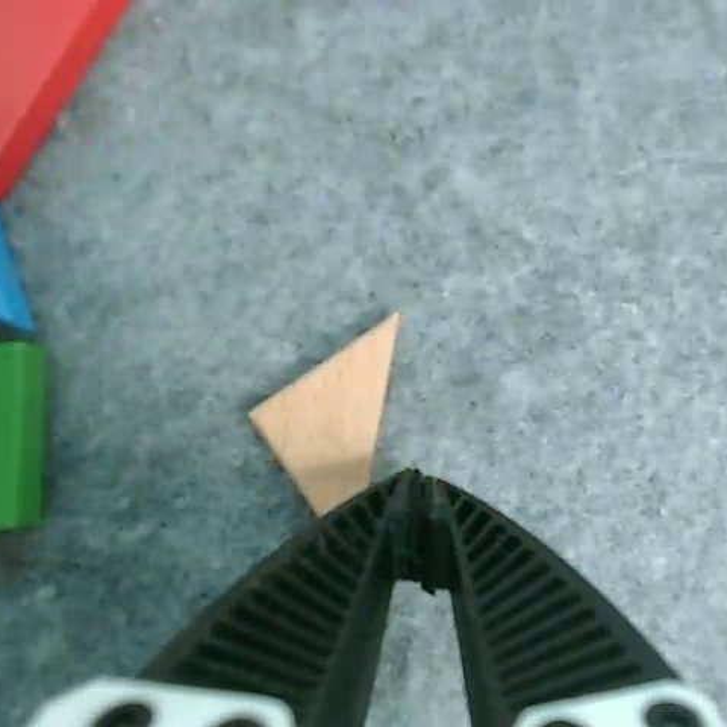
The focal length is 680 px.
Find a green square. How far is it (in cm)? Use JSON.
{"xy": [3, 371], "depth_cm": 12.8}
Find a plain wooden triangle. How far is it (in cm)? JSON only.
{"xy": [320, 423], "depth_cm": 12.9}
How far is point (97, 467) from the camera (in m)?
0.135
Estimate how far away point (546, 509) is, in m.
0.137
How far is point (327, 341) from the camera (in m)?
0.140
